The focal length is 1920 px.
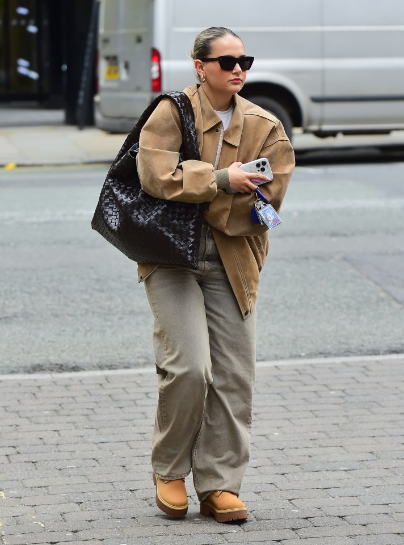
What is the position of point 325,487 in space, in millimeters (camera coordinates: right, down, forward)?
(499, 868, 7762)

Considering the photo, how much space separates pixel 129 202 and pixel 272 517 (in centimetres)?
133

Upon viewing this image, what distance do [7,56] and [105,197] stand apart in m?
40.3

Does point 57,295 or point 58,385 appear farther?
point 57,295

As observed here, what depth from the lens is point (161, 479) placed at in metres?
7.09

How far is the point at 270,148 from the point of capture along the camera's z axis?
6934 mm

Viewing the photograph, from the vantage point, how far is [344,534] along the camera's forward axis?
684 cm

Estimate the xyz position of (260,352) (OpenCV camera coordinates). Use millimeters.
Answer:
(358, 486, 11719)

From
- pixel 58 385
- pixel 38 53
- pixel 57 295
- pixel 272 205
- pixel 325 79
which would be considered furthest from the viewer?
pixel 38 53

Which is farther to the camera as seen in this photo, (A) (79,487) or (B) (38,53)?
(B) (38,53)

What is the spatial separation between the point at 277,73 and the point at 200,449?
63.9 ft

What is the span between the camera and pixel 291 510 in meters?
7.31

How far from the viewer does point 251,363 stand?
23.5 feet

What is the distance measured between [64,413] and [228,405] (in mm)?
2519

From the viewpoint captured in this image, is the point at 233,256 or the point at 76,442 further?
the point at 76,442

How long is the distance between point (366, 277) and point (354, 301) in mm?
1308

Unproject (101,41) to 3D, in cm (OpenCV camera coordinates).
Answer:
(-153, -354, 2941)

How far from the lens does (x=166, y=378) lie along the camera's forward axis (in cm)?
693

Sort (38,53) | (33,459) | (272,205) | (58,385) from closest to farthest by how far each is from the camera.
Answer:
1. (272,205)
2. (33,459)
3. (58,385)
4. (38,53)

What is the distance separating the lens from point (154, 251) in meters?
6.75

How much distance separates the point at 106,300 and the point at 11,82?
34.0 m

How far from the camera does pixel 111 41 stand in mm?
28625

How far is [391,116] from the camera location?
2712 centimetres
